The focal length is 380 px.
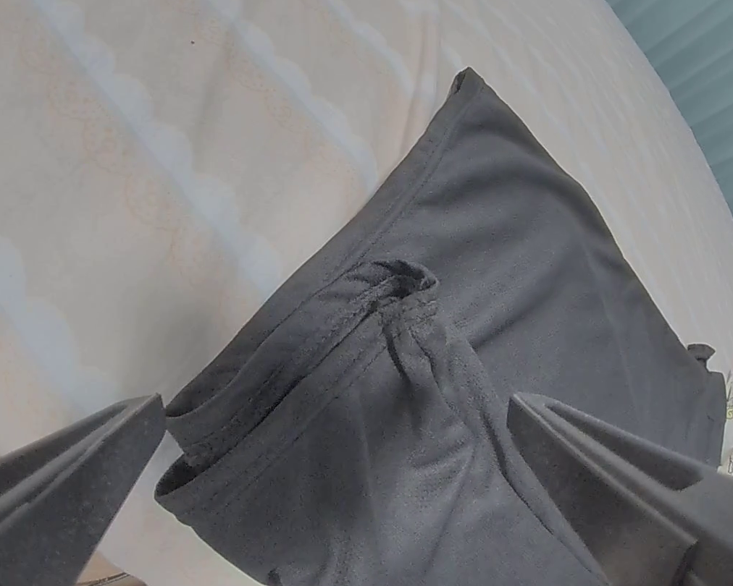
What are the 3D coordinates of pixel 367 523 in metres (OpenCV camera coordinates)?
(0.002, 0.092, 0.141)

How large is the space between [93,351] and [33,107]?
0.10 metres

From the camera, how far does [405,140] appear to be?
197mm

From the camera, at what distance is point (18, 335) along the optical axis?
0.10 meters

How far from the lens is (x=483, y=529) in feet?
0.56

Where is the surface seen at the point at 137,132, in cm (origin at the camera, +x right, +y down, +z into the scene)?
(-9.0, -6.0, 12.2)

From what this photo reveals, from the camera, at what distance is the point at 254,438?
12.2cm

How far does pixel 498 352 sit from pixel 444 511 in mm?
82

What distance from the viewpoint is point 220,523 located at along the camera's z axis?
0.361 feet

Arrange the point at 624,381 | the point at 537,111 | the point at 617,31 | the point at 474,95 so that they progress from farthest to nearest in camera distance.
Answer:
the point at 617,31
the point at 537,111
the point at 624,381
the point at 474,95

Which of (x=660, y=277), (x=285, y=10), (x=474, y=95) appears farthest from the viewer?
(x=660, y=277)

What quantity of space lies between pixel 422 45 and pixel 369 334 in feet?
0.67

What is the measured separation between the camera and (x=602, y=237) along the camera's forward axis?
11.41 inches

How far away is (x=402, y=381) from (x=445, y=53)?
23.2cm

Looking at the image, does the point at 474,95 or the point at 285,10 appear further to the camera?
the point at 474,95

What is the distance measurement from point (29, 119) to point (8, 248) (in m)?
0.05

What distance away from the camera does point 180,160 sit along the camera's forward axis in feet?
0.43

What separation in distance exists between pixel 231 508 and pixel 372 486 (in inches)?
2.19

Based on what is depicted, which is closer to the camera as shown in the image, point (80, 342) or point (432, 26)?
point (80, 342)

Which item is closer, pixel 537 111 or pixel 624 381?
pixel 624 381

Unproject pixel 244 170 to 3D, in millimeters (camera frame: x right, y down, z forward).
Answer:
(-50, -50, 144)

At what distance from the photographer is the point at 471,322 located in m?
0.19

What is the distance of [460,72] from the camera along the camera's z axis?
23.8 centimetres
